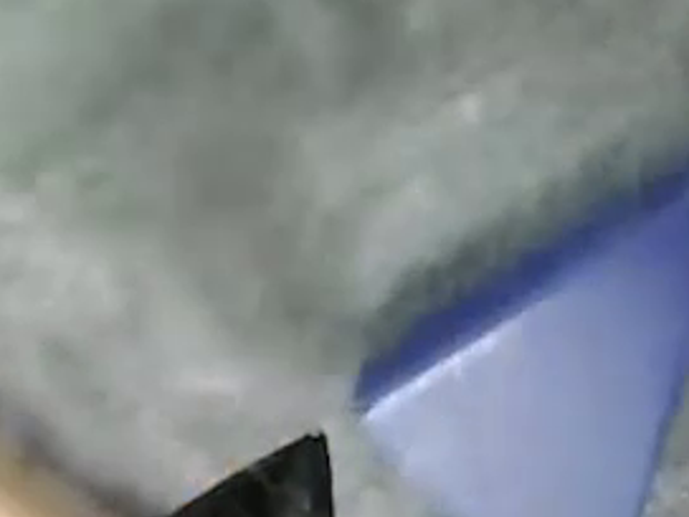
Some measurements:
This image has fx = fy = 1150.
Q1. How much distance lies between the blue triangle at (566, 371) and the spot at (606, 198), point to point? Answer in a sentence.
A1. It comes to 0.02 m.

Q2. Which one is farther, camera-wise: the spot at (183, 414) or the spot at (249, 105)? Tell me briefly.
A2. Probably the spot at (183, 414).

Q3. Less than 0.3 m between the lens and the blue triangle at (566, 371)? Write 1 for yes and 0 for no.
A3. 1

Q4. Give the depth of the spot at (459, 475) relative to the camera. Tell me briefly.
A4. Roughly 0.13 m.

